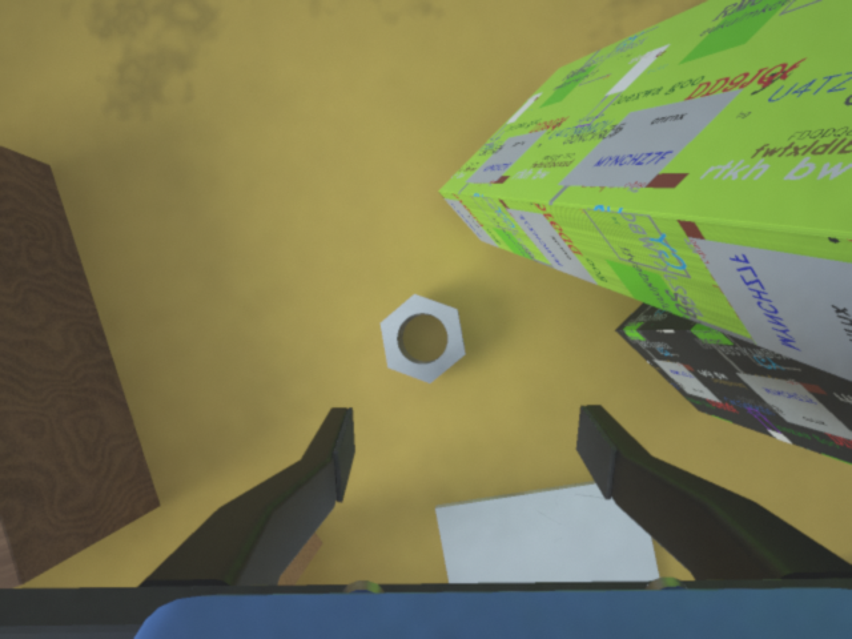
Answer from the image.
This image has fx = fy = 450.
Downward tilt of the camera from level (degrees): 84
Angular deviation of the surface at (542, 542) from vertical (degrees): 90
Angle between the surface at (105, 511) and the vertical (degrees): 0
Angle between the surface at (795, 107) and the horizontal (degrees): 64
